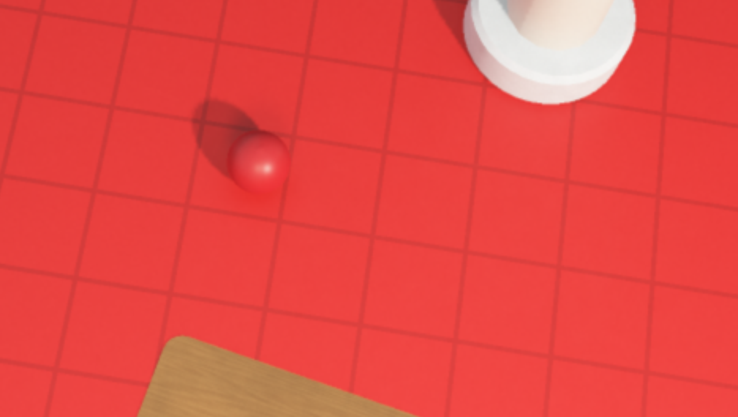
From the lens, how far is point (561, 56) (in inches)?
37.02

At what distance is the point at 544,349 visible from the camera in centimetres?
90.2

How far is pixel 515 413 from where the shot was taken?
0.89 m

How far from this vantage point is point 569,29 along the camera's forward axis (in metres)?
0.92

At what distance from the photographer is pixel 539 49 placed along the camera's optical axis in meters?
0.94

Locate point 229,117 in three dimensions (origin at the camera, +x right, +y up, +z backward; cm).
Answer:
(-8.9, 5.9, -93.6)

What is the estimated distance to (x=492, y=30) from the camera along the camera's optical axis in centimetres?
94.1

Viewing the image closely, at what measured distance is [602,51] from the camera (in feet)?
3.10

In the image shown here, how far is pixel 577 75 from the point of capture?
937 mm

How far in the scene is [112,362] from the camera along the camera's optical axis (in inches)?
34.11
